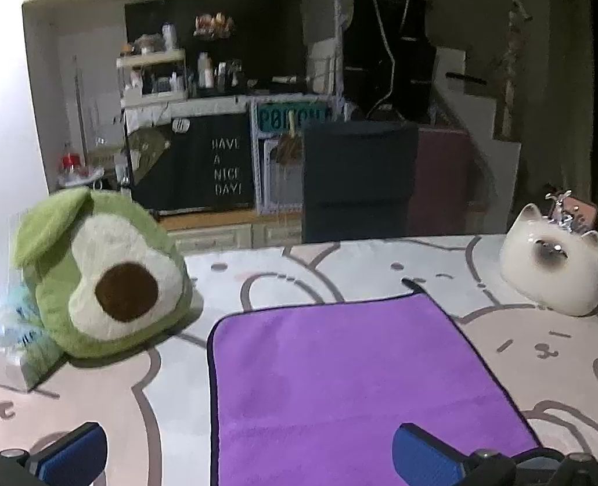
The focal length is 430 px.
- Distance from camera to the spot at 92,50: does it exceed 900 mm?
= Yes
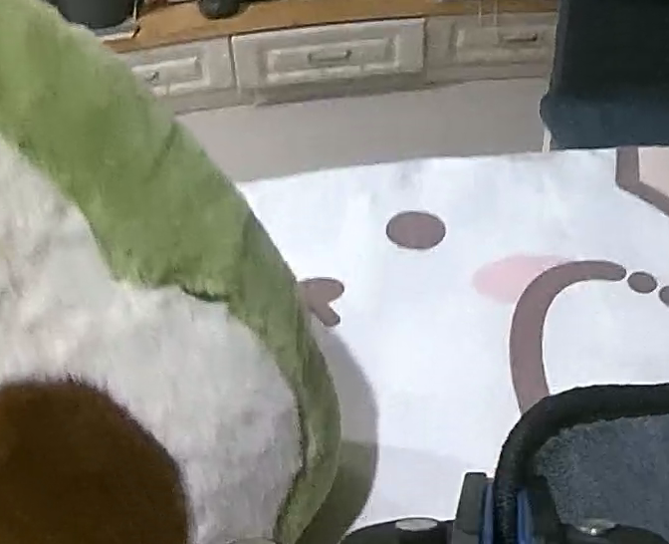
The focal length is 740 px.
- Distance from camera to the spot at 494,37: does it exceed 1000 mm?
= Yes
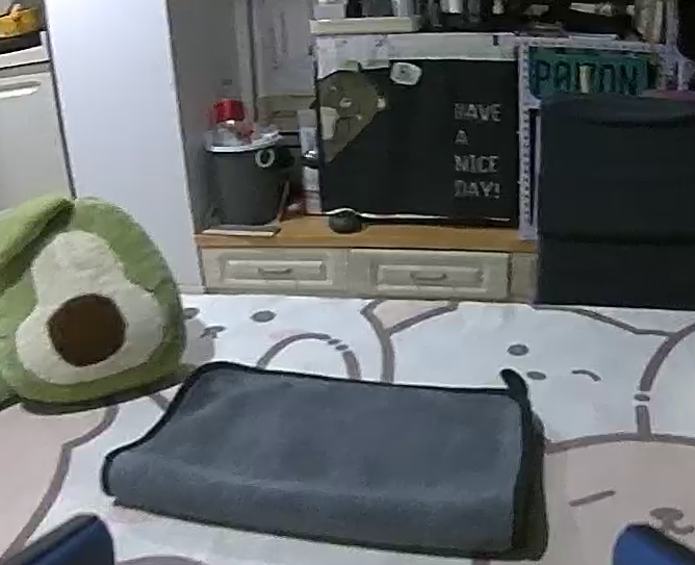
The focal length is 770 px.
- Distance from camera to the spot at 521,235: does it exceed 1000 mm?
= Yes
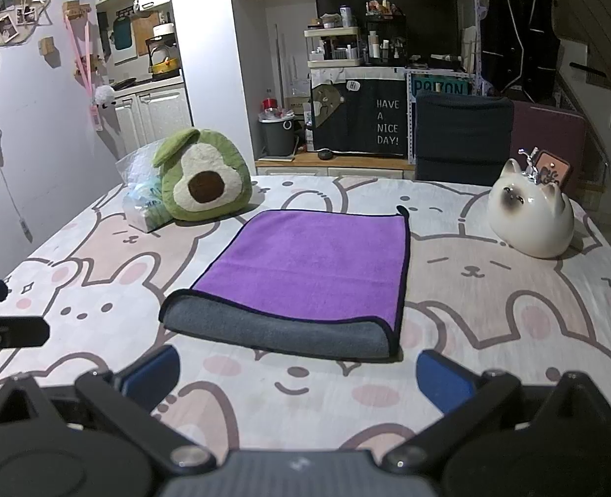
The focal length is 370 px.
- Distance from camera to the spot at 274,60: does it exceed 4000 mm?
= No
